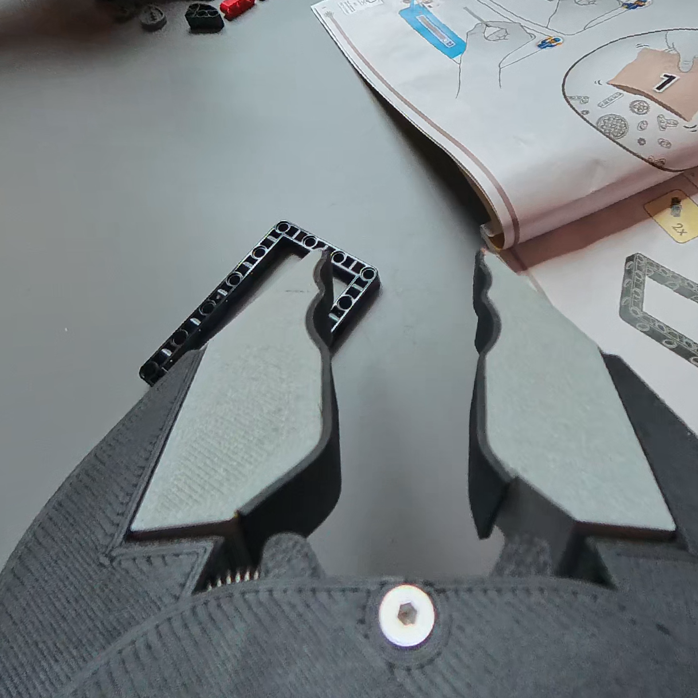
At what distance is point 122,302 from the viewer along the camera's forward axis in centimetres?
21.8

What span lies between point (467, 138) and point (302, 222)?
85mm

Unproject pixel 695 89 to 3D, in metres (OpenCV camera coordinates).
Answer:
(0.143, -0.108, 0.163)

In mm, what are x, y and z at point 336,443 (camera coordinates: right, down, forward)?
(-1, 15, 80)

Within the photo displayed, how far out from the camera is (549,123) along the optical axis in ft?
0.567

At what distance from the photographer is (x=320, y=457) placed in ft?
0.247

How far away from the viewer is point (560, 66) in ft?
0.631

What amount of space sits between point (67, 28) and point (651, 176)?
0.383 m

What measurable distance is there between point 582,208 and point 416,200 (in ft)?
0.243

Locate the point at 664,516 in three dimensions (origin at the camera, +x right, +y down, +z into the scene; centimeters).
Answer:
(4.4, 2.3, 6.2)

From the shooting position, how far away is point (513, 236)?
168 millimetres

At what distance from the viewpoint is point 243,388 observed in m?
0.088

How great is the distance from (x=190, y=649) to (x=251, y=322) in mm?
63

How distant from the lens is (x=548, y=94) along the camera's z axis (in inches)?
7.21

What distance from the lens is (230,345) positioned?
9.9cm

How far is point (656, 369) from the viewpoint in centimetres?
15.4
